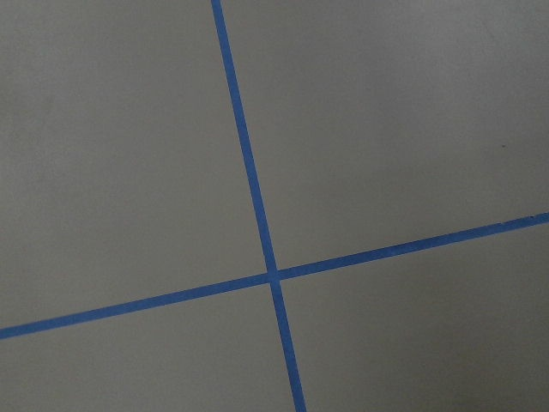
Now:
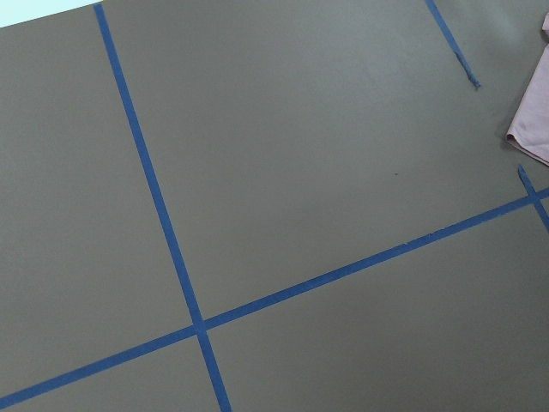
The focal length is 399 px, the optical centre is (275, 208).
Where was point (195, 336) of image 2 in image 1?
[267, 284]
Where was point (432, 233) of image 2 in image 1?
[533, 216]
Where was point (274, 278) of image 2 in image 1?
[355, 239]
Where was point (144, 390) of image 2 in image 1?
[213, 327]
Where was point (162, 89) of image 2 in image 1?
[260, 24]
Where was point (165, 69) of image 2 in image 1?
[265, 3]
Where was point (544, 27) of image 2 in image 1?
out of view
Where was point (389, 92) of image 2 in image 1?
[510, 52]
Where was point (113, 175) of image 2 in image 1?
[202, 111]
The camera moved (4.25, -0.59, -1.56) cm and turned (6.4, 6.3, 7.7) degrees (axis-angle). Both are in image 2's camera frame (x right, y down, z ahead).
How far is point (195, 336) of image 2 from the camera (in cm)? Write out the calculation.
Same point in image 1: (267, 284)
Lens distortion: small
Corrected for the turn = (267, 284) rotated by (-6.4, -6.3, -7.7) degrees = (236, 335)
Disparity in x = 236 - 195 = 41 px
Pixels from centre = 236 - 275 = -39 px
Depth = (focal length * move right - pixels from centre * move ahead) / disparity = (399 * 4.25 - (-39) * (-1.56)) / 41 = (1695.75 - 60.84) / 41 = 1634.91 / 41 = 39.9 cm
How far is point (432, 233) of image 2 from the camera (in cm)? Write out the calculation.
Same point in image 1: (533, 216)
Lens distortion: small
Corrected for the turn = (533, 216) rotated by (-6.4, -6.3, -7.7) degrees = (477, 229)
Disparity in x = 477 - 432 = 45 px
Pixels from centre = 477 - 275 = 202 px
Depth = (focal length * move right - pixels from centre * move ahead) / disparity = (399 * 4.25 - 202 * (-1.56)) / 45 = (1695.75 - (-315.12)) / 45 = 2010.87 / 45 = 44.7 cm
